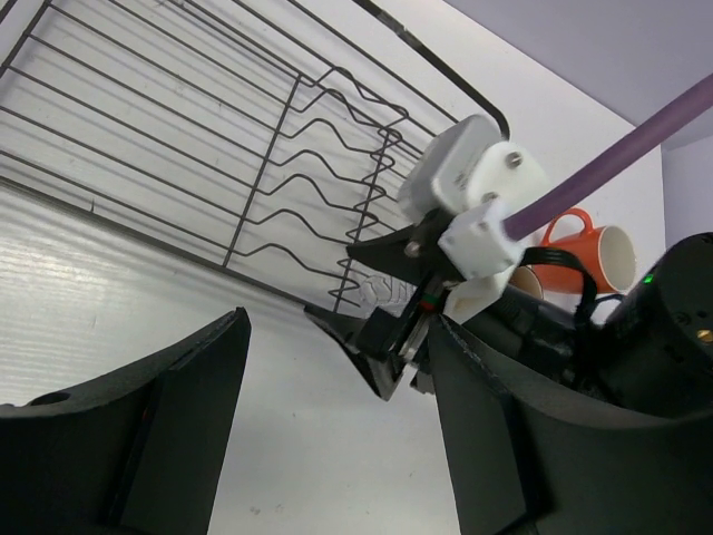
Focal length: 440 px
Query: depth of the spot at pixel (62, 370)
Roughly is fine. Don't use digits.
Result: three hundred seventeen millimetres
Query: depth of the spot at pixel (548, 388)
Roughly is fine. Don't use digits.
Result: eighty-six millimetres
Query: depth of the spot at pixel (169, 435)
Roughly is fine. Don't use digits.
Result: eighty-nine millimetres
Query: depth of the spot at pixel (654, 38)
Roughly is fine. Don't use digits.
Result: five hundred ninety-two millimetres
